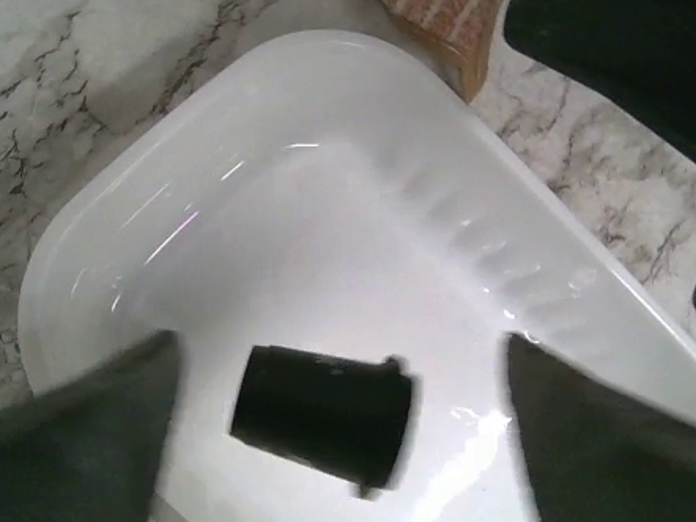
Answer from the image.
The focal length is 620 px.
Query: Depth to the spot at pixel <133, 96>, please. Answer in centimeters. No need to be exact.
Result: 25 centimeters
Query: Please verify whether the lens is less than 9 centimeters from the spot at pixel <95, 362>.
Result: no
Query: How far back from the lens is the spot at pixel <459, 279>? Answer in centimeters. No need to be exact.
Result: 27 centimeters
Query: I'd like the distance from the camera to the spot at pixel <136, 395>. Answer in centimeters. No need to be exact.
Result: 13 centimeters
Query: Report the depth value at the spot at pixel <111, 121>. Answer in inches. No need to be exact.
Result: 10 inches
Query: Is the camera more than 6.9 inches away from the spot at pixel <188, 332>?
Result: yes
